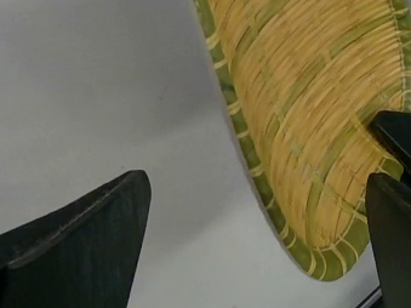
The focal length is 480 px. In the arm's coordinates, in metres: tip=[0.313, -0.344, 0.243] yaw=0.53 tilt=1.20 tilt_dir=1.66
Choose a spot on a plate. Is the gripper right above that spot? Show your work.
Plate: at (292, 35)
Going straight down, the gripper lands at: (15, 182)
Gap right in the picture ≈ 0.057 m
Gap up in the picture ≈ 0.068 m
Picture right, in the arm's axes = (cos(yaw), sin(yaw)) = (cos(0.53), sin(0.53)) = (0.863, 0.506)
Picture up, in the arm's axes = (-sin(yaw), cos(yaw)) = (-0.506, 0.863)
Move = gap right × picture right + gap up × picture up = 0.057 × (0.863, 0.506) + 0.068 × (-0.506, 0.863) = (0.015, 0.088) m
New position = tip + move = (0.313, -0.344) + (0.015, 0.088) = (0.328, -0.256) m
Length of the move = √(0.015² + 0.088²) = 0.089 m
Lined up (within 0.02 m)? 0.089 ≥ 0.02, so no
